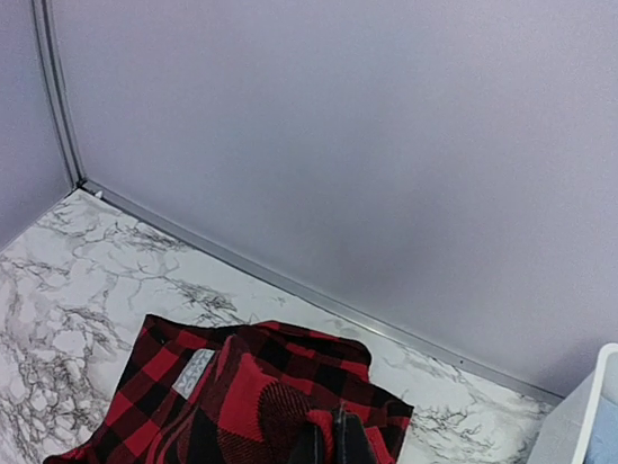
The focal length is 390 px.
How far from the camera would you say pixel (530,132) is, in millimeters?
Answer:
313 mm
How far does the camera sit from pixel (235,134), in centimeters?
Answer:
47.6 cm
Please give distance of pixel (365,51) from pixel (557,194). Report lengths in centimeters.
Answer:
23.6 cm
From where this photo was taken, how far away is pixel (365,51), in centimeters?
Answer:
34.4 cm
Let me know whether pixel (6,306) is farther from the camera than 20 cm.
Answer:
yes
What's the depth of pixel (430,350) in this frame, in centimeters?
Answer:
51.9 cm
